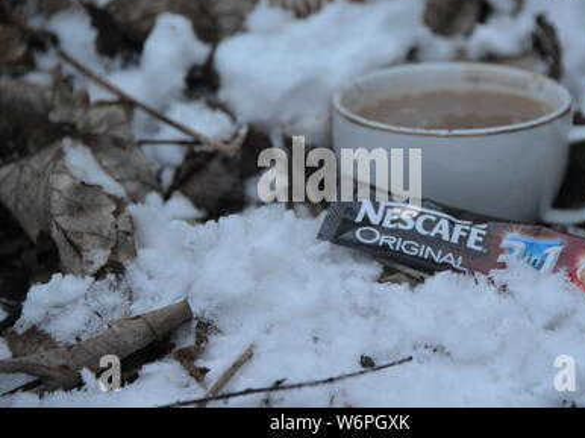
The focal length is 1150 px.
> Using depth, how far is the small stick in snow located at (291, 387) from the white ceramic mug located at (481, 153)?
12.4 centimetres
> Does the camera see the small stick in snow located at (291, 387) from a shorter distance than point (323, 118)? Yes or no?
yes
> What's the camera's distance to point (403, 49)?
51.9 centimetres
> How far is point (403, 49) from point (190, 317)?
17.8 centimetres
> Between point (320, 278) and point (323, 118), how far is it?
10.9 centimetres
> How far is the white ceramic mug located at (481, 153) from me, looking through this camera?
43.5 centimetres
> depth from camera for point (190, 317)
40.4 centimetres
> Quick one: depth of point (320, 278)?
41.0 centimetres
